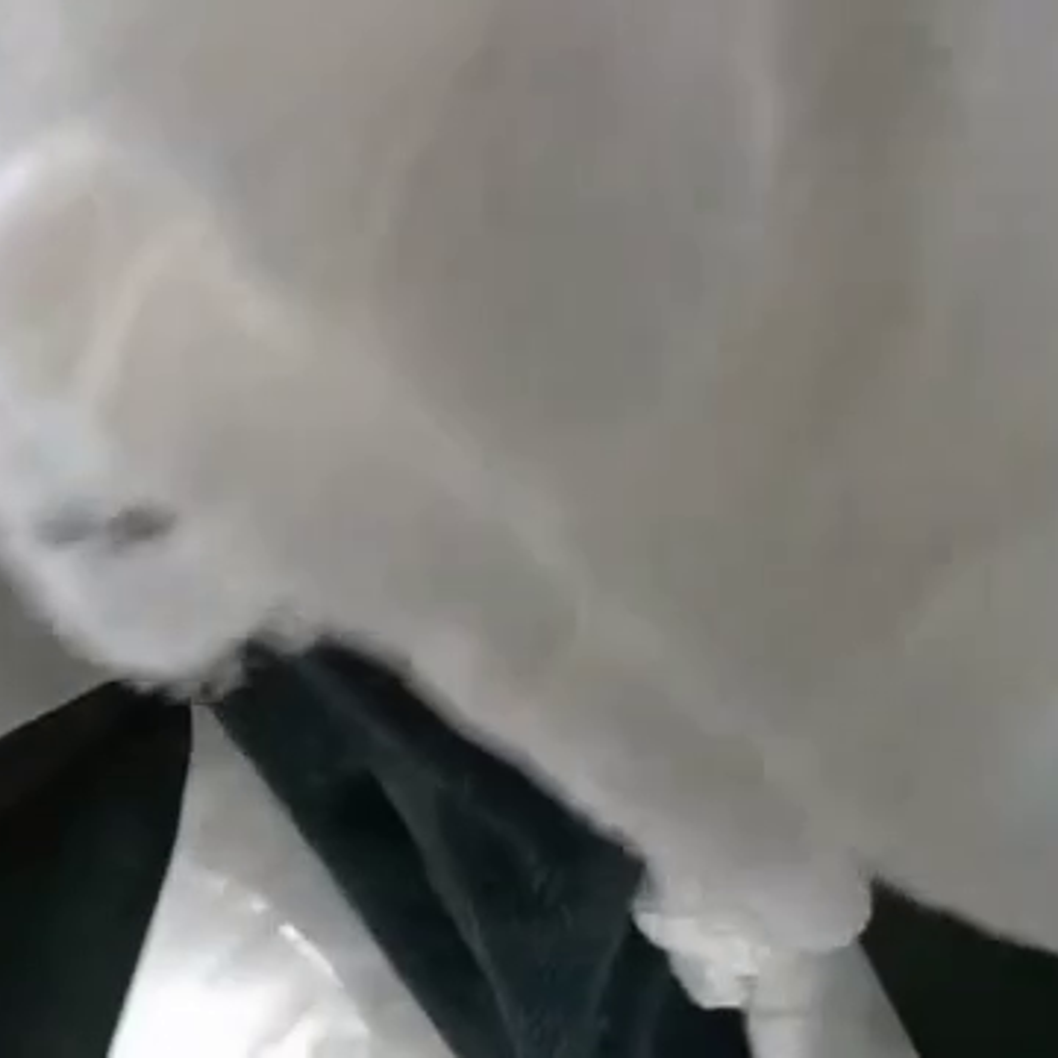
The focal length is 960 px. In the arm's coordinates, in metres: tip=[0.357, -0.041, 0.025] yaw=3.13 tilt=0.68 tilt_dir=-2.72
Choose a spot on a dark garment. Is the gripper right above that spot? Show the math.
Dark garment: at (489, 886)
Going straight down, the gripper lands at: (466, 698)
Offset right in the picture: about 0.005 m
Offset up in the picture: about -0.025 m
Picture right, in the arm's axes = (cos(yaw), sin(yaw)) = (cos(3.13), sin(3.13)) = (-1.000, 0.012)
Picture up, in the arm's axes = (-sin(yaw), cos(yaw)) = (-0.012, -1.000)
Move = offset right * picture right + offset up * picture up = 0.005 * (-1.000, 0.012) + (-0.025) * (-0.012, -1.000) = (-0.005, 0.025) m
New position = tip + move = (0.357, -0.041) + (-0.005, 0.025) = (0.352, -0.016) m
Distance to move = sqrt((-0.005)^2 + 0.025^2) = 0.025 m
Lined up (within 0.02 m)? 0.025 >= 0.02, so no
